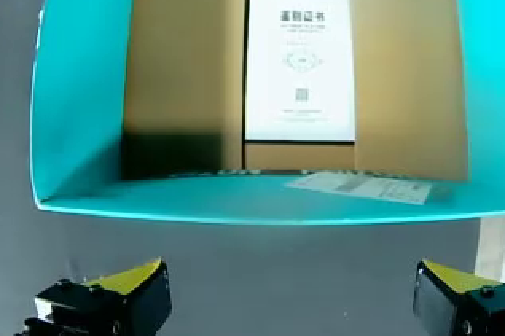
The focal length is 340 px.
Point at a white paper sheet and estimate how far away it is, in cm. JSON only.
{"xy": [297, 66], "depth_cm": 34.7}
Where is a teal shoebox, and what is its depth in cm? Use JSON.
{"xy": [88, 59], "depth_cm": 26.0}
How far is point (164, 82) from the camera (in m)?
0.34
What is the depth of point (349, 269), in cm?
35.1
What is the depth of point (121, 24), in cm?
32.0
